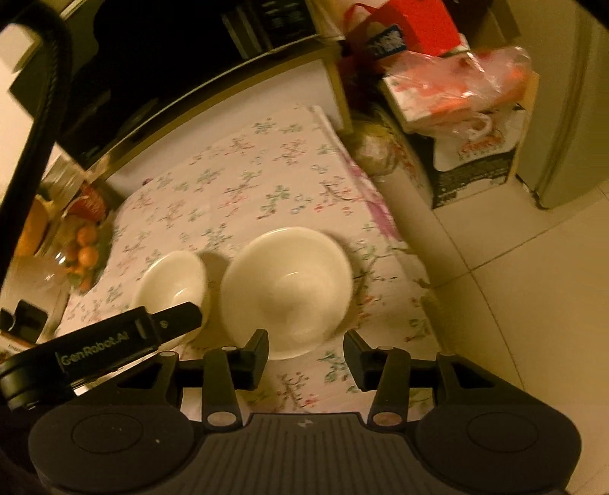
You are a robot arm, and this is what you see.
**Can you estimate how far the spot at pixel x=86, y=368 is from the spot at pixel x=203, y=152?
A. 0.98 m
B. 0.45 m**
B

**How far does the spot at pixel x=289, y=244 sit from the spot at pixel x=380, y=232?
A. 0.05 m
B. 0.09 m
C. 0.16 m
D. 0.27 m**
B

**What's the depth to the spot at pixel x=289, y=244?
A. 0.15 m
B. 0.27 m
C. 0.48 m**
B

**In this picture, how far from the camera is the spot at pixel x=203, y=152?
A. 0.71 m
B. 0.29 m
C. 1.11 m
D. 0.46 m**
D

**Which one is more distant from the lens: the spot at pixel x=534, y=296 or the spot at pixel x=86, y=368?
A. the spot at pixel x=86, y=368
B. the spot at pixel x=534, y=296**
B

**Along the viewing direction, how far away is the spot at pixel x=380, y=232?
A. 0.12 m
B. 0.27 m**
B

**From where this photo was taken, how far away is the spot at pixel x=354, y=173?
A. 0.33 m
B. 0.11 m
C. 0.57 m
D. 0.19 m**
A

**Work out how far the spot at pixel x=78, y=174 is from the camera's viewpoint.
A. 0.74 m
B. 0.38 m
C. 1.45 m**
B

